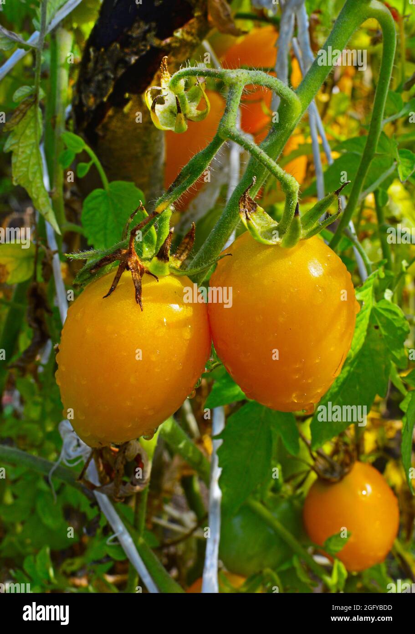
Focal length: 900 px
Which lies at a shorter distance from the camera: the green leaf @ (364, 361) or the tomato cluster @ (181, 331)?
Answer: tomato cluster
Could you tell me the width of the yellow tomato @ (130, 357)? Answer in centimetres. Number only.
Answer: 5.2
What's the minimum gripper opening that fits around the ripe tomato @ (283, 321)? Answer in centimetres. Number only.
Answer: 5.2
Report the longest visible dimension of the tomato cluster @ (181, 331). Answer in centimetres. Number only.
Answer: 11.1
